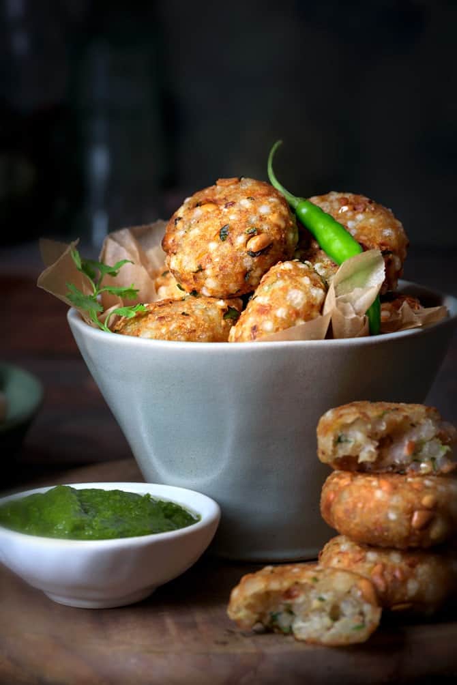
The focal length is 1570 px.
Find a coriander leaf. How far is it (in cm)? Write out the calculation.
Location: (104, 268)
Edges: (83, 269), (132, 263)
Size in the image = √((132 - 83)² + (269 - 263)²) = 49 px
Physical size ≈ 2.1 cm
Depth = focal length · physical size / size in the image = 1570 · 2.1 / 49 = 67.3 cm
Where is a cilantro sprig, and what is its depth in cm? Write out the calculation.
Location: (98, 288)
Edges: (71, 250), (128, 318)
Size in the image = √((128 - 71)² + (318 - 250)²) = 89 px
Physical size ≈ 3.6 cm
Depth = focal length · physical size / size in the image = 1570 · 3.6 / 89 = 63.5 cm
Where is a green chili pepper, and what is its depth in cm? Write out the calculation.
Location: (325, 233)
Edges: (269, 154), (380, 324)
Size in the image = √((380 - 269)² + (324 - 154)²) = 203 px
Physical size ≈ 8.0 cm
Depth = focal length · physical size / size in the image = 1570 · 8.0 / 203 = 61.9 cm
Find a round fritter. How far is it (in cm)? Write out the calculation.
Location: (307, 604)
Edges: (230, 595), (379, 612)
Size in the image = √((379 - 230)² + (612 - 595)²) = 150 px
Physical size ≈ 5.1 cm
Depth = focal length · physical size / size in the image = 1570 · 5.1 / 150 = 53.4 cm
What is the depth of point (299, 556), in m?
0.627
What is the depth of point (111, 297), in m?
0.661
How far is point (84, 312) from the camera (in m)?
0.632
